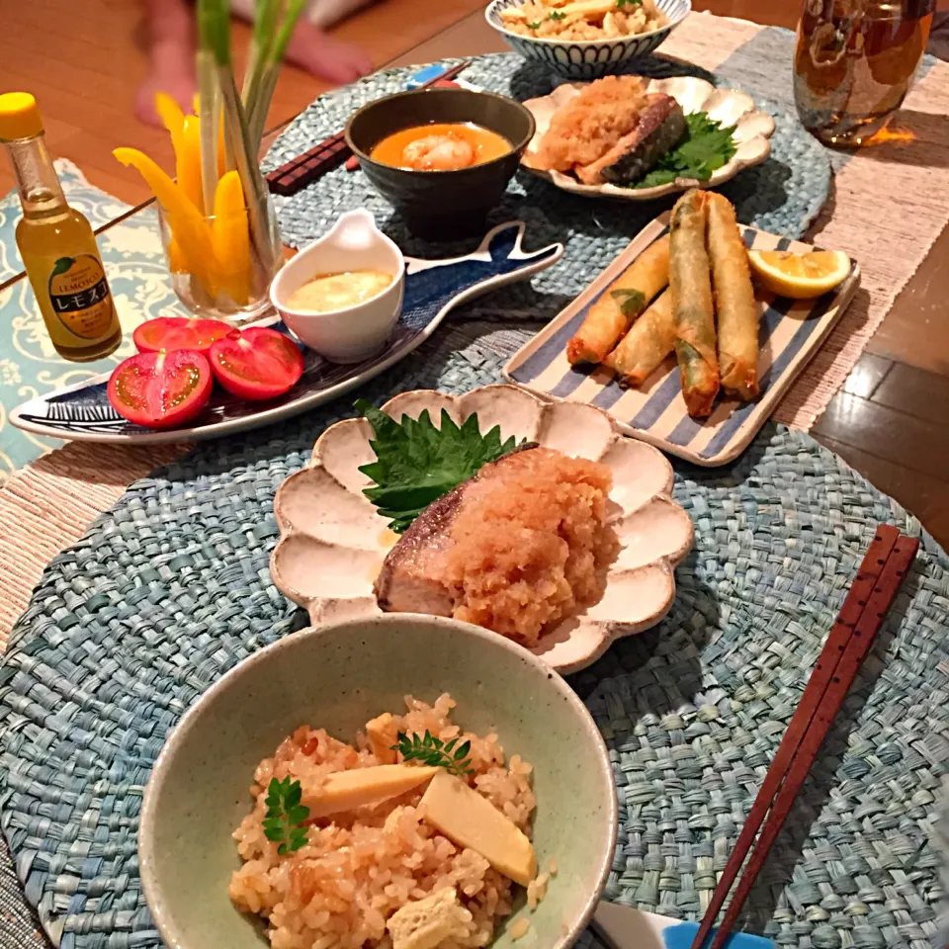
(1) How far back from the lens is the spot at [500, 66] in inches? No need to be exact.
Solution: 37 inches
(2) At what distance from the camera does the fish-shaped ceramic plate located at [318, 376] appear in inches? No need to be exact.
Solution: 26 inches
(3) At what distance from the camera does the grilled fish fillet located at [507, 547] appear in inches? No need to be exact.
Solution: 21 inches
